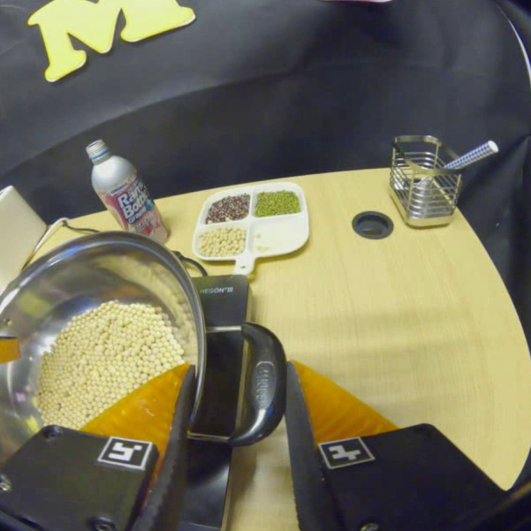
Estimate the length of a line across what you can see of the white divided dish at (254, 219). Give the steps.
Real span ≈ 16.1 cm
Edge pixels: (193, 235), (309, 223)
Span in pixels = √((309 - 193)² + (235 - 223)²) = 117 px
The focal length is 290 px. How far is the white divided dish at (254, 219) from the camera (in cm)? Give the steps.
Distance from the camera = focal length · real span / span in pixels = 290 · 16.1 / 117 = 39.9 cm
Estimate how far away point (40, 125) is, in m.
0.488
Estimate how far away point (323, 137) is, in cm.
49.2
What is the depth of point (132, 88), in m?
0.445
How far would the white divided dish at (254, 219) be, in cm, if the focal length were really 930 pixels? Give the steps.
Distance from the camera = focal length · real span / span in pixels = 930 · 16.1 / 117 = 128.0 cm
